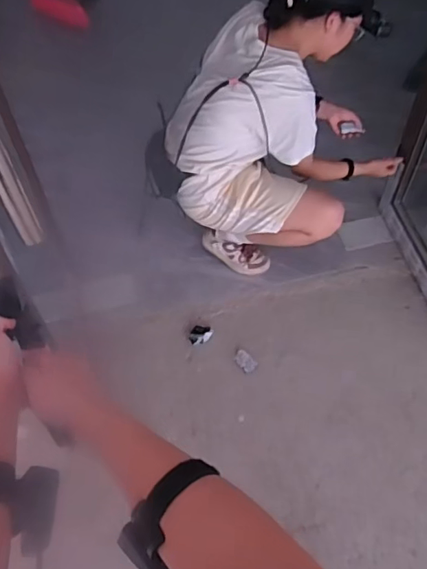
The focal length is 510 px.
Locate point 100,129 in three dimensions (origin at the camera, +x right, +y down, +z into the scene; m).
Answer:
(-0.492, -0.654, 2.287)

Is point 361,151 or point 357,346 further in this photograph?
point 361,151

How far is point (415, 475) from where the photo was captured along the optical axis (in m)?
1.492

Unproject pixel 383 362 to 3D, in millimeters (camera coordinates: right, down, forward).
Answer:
(598, 287, 1808)

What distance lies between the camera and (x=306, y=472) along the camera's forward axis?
4.908 feet

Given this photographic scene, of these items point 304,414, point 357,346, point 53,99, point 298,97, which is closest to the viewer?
point 298,97

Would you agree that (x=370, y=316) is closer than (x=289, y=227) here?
No

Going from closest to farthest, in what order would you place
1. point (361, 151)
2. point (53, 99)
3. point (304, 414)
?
1. point (304, 414)
2. point (361, 151)
3. point (53, 99)

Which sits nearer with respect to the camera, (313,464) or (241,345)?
(313,464)

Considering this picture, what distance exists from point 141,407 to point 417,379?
93.2 centimetres

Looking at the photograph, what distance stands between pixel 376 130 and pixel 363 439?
3.824 ft

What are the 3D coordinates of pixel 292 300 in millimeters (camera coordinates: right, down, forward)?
(290, 72, 1904)

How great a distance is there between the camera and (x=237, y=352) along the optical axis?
1.675m

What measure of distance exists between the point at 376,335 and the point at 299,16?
1.048 m

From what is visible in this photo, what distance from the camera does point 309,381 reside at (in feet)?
5.619

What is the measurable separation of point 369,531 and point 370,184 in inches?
47.96

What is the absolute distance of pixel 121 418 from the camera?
509 millimetres

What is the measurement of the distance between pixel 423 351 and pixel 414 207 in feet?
1.907

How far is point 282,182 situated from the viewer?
1.578 m

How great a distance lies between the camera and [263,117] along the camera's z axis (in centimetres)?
147.4

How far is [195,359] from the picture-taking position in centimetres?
166.9

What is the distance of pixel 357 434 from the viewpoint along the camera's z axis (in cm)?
159.0

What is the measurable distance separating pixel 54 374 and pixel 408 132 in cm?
162.9
